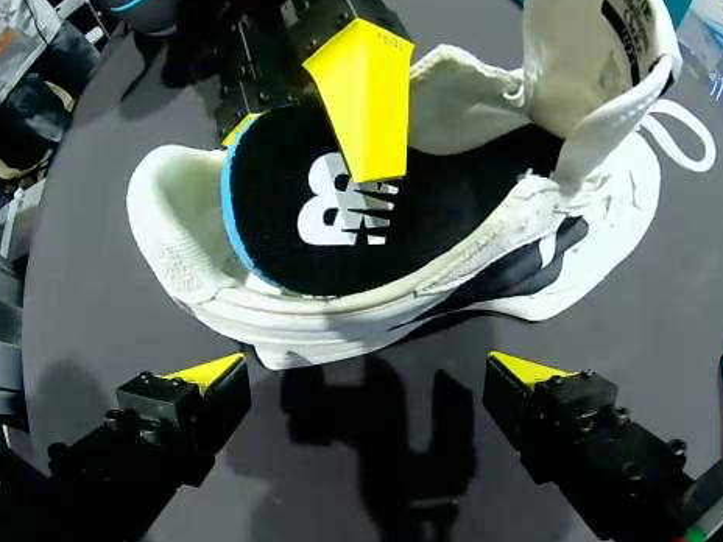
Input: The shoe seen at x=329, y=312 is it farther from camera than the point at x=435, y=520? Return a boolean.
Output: False
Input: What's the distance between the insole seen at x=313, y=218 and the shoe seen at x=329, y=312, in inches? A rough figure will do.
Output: 1in.
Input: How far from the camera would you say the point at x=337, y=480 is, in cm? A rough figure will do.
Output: 15cm.
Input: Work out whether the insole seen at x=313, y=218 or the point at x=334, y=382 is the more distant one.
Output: The point at x=334, y=382.
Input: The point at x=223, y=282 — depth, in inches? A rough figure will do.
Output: 4in.
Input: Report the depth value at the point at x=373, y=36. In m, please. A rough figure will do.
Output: 0.07m.
